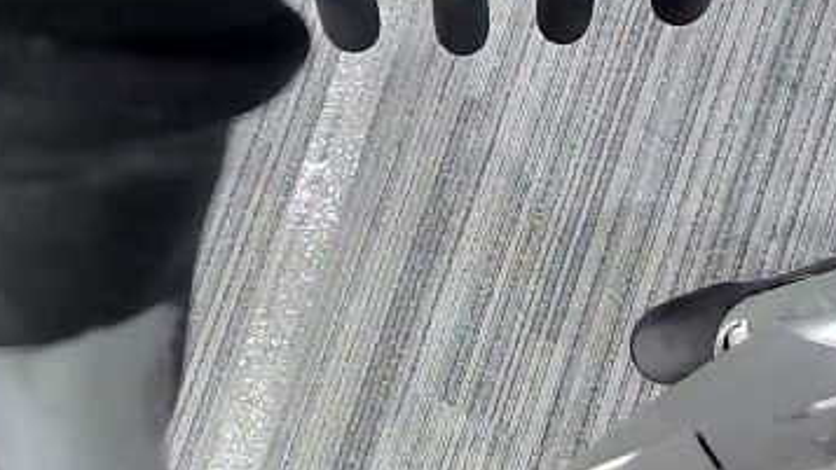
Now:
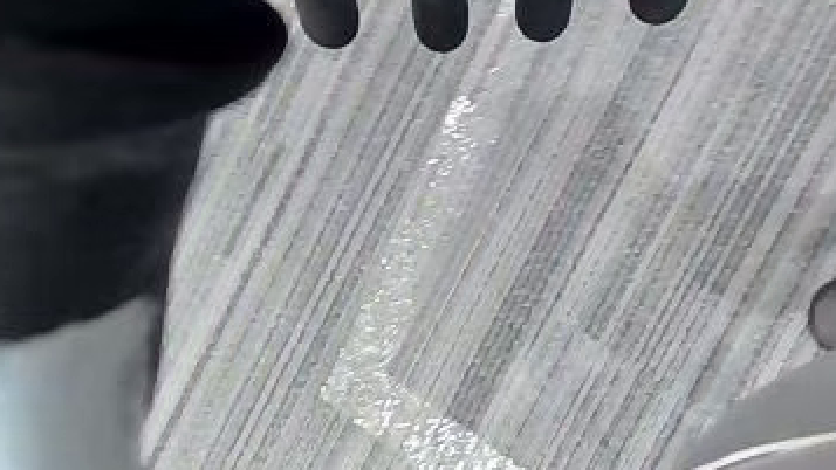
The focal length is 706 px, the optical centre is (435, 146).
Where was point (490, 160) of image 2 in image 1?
[333, 247]
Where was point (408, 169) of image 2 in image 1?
[256, 268]
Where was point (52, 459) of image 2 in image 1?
on the gripper
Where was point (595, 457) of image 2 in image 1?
out of view
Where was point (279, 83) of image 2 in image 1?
hidden
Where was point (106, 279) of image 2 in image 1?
on the gripper
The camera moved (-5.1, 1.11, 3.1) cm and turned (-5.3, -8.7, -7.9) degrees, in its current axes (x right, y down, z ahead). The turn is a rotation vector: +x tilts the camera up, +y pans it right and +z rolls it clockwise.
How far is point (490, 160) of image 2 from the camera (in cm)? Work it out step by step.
Same point in image 1: (333, 247)
Lens distortion: small
With the camera's turn undone = (333, 247) rotated by (5.3, 8.7, 7.9) degrees = (433, 173)
Shift in x = 433 - 490 = -57 px
Pixels from centre = 433 - 435 = -2 px
Depth = (focal length * move right - pixels from centre * move ahead) / shift = (706 * (-5.1) - (-2) * 3.1) / (-57) = (-3600.6 - (-6.2)) / (-57) = -3594.4 / (-57) = 63.1 cm
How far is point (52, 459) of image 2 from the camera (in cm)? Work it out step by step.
Same point in image 1: it moves with the camera, so can't triangulate
Depth by eye ~ 7.0 cm
